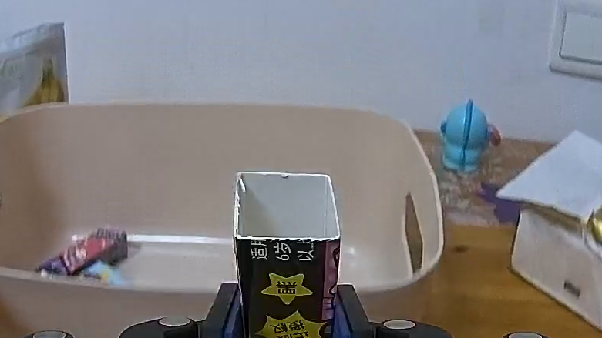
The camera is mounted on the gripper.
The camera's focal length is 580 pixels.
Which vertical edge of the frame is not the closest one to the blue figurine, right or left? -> left
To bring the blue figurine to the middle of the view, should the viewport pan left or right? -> right
